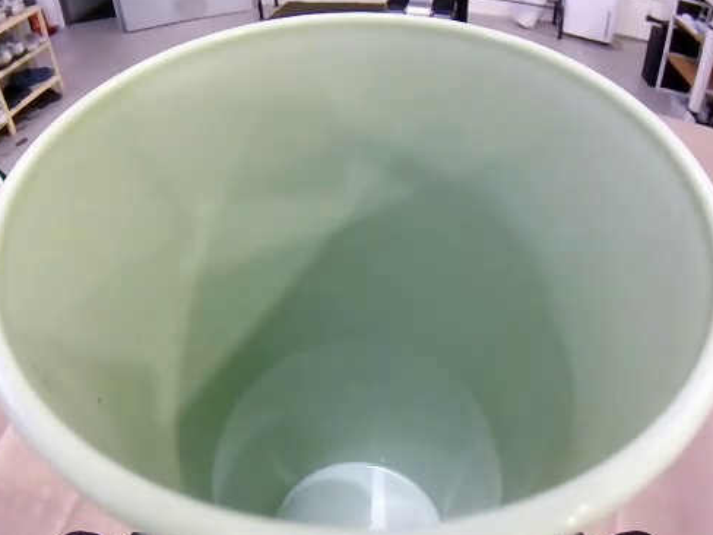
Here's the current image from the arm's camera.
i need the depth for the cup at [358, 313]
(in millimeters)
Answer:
140 millimeters
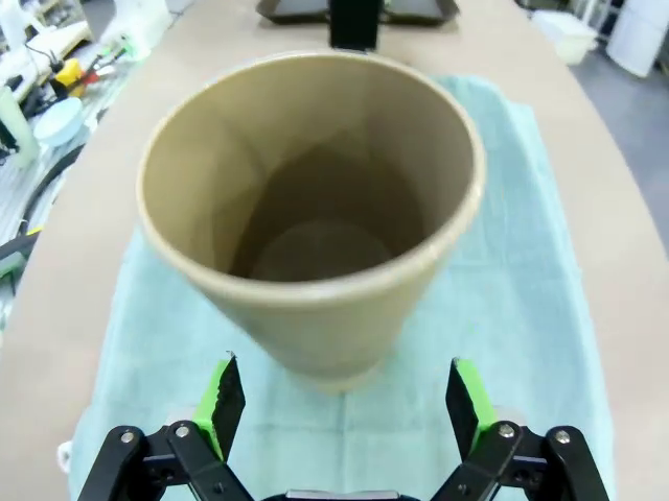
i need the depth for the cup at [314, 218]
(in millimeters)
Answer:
171 millimeters
